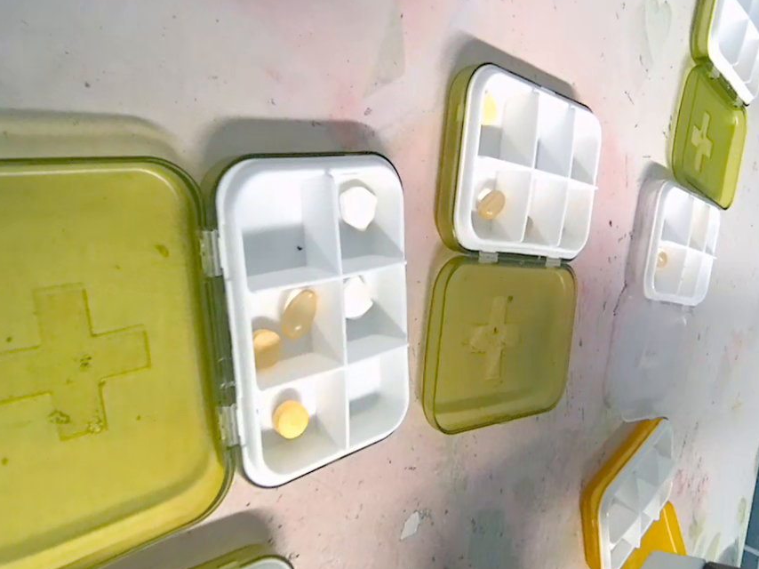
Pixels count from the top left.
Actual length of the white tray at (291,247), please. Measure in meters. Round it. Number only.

0.09

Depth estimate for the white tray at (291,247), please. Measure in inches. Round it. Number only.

7

